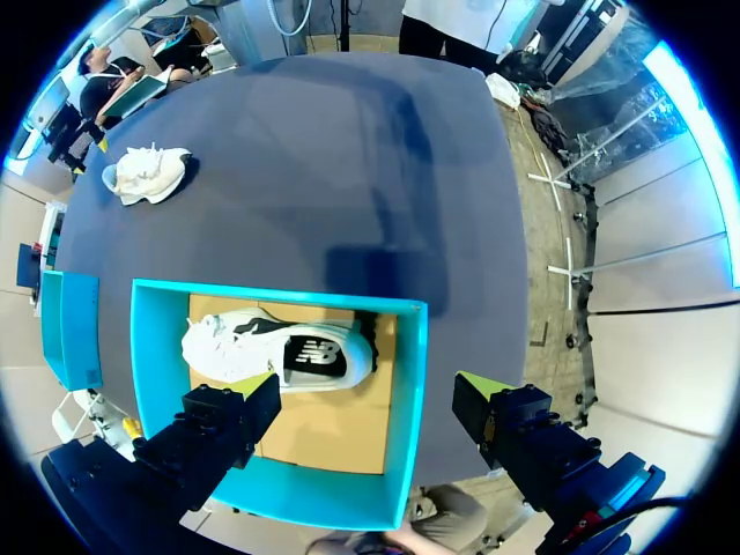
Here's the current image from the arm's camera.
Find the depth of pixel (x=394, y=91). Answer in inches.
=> 16.2 inches.
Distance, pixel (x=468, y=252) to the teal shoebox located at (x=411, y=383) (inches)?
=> 9.4 inches.
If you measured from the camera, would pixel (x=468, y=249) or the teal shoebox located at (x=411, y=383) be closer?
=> The teal shoebox located at (x=411, y=383).
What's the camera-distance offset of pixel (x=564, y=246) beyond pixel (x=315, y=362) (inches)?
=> 35.4 inches.
